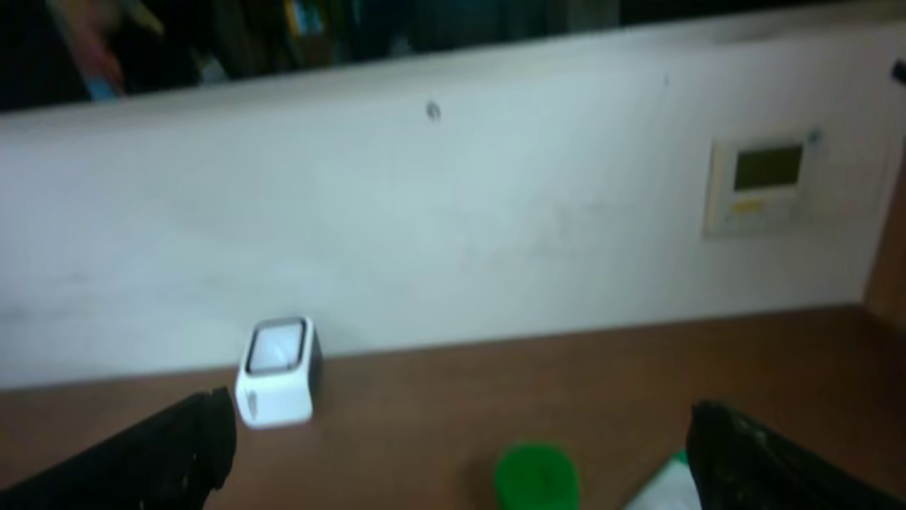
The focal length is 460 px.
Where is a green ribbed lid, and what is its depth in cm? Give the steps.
Pixel: (535, 476)
Endpoints: (496, 476), (576, 476)
Size in pixels = 576 - 496 = 80 px
Physical size: about 6.2 cm
Depth = focal length * physical size / size in pixels = 460 * 6.2 / 80 = 35.6 cm
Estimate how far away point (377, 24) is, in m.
0.530
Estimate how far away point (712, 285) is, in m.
0.640
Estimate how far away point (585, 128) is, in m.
0.554
